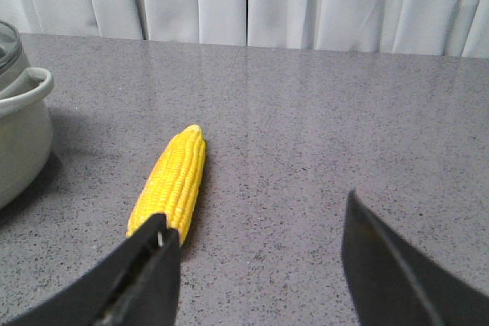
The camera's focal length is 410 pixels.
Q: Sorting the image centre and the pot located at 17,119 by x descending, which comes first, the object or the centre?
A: the centre
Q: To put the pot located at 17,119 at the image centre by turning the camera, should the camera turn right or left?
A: left
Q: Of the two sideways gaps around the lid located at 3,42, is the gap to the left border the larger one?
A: no
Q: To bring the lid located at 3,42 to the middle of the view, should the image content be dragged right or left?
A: right
